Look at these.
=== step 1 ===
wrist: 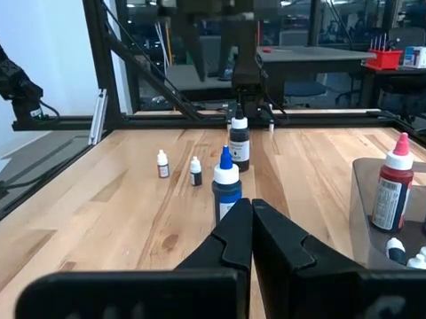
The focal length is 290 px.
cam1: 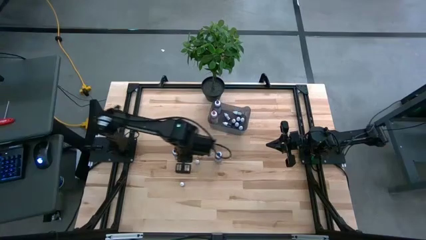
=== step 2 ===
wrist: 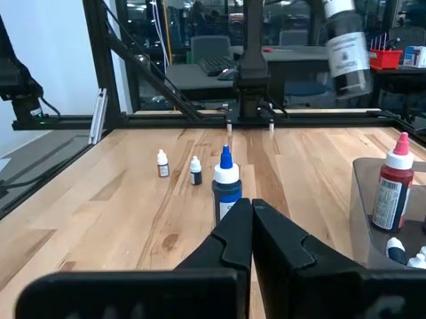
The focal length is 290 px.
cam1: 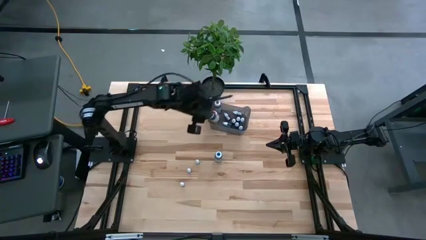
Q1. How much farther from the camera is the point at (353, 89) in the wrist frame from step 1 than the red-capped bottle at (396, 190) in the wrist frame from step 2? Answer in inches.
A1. 107.6 inches

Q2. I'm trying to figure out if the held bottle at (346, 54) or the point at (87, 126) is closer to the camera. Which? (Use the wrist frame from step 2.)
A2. The held bottle at (346, 54)

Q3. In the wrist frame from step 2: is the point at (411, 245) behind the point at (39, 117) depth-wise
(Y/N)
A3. N

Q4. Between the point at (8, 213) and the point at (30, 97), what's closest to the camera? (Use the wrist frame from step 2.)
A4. The point at (8, 213)

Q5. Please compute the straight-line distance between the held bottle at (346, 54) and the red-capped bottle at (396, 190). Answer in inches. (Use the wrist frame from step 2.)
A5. Roughly 6.6 inches

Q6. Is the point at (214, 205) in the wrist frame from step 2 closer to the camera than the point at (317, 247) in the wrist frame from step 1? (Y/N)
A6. N

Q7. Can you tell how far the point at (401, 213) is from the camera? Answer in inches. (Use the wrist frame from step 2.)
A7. Roughly 13.0 inches

